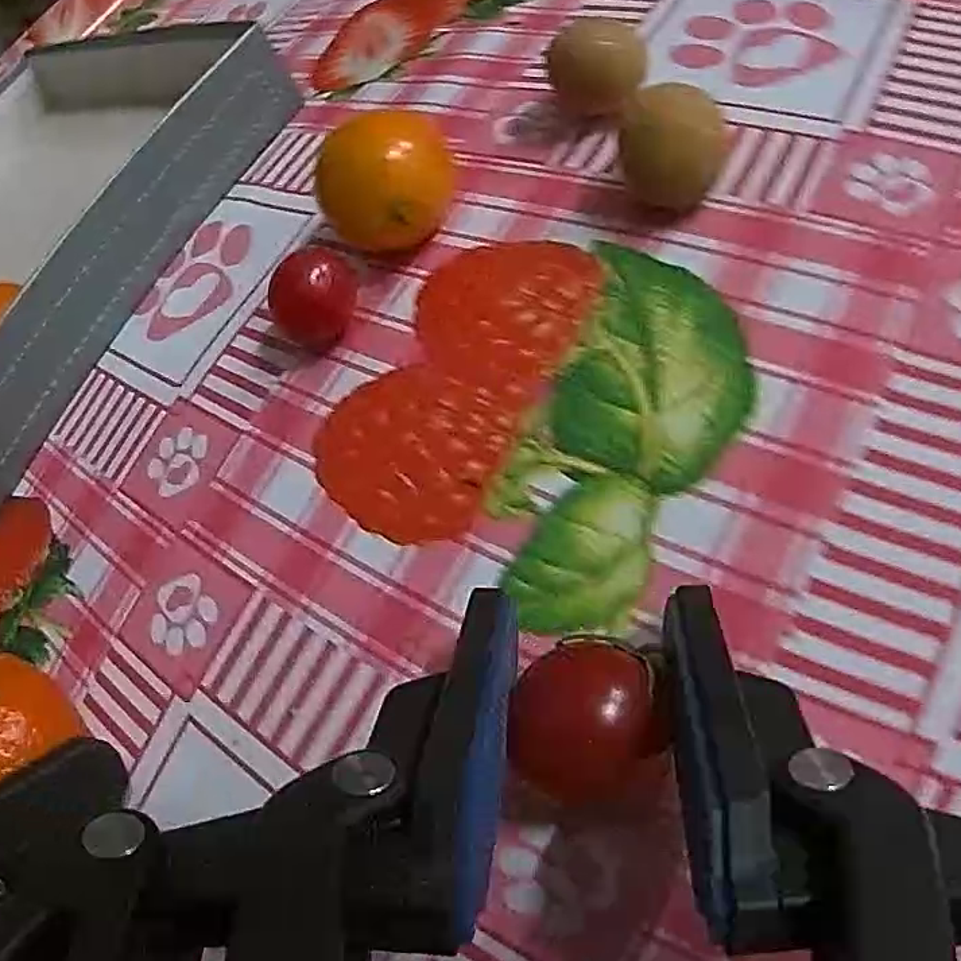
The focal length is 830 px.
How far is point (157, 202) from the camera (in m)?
0.220
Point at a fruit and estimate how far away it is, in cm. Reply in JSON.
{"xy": [317, 286], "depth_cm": 17.9}
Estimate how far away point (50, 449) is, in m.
0.205
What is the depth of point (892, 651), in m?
0.118
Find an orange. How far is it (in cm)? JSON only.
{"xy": [384, 177], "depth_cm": 17.8}
